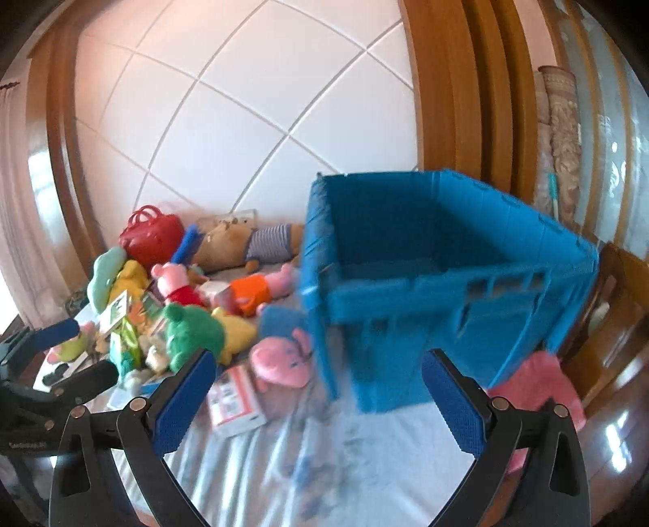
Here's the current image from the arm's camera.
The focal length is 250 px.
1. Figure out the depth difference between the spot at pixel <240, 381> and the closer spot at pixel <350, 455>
Close to 0.088 metres.
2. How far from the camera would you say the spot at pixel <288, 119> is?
0.717 metres.
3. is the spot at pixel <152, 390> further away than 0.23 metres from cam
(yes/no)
Yes.
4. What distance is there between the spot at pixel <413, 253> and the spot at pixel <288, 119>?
Around 0.613 metres.
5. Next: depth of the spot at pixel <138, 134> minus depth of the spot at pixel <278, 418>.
The spot at pixel <138, 134> sits 0.307 metres further back.
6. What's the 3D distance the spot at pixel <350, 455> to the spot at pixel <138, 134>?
That's roughly 1.218 metres.
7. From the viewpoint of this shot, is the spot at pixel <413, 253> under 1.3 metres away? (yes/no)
Yes.
